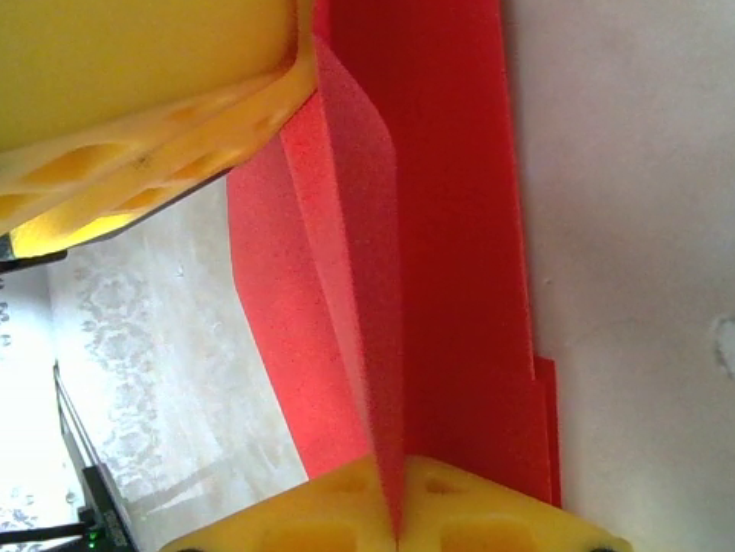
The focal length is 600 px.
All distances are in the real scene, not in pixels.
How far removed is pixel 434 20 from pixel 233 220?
88 millimetres

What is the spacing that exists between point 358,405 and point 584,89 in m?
0.070

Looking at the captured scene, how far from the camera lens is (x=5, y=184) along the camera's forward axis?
0.062 meters

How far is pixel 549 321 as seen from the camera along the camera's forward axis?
74 millimetres

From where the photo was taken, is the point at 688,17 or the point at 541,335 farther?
the point at 541,335

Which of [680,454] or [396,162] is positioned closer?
[680,454]

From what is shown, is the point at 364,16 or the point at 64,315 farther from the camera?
the point at 64,315

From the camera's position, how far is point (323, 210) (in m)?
0.108

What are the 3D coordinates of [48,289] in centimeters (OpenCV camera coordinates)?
(-32.9, 1.4, 63.1)

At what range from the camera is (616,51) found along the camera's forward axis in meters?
0.061

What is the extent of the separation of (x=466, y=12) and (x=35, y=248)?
0.078 m

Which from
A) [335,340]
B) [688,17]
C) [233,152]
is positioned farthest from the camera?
[335,340]

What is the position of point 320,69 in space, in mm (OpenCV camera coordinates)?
(-6, -27, 78)

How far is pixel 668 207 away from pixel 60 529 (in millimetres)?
438

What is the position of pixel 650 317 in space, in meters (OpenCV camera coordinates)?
(0.030, 0.004, 0.062)

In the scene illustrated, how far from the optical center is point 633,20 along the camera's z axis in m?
0.059

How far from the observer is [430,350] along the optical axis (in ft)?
0.285

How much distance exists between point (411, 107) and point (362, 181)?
0.040 feet

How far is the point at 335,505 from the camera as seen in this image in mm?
74

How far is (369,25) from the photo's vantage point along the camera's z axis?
82 millimetres

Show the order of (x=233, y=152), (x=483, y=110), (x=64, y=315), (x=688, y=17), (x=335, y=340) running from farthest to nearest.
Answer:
(x=64, y=315) → (x=335, y=340) → (x=233, y=152) → (x=483, y=110) → (x=688, y=17)

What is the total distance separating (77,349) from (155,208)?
413mm

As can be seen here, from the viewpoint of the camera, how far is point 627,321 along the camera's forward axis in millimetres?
65
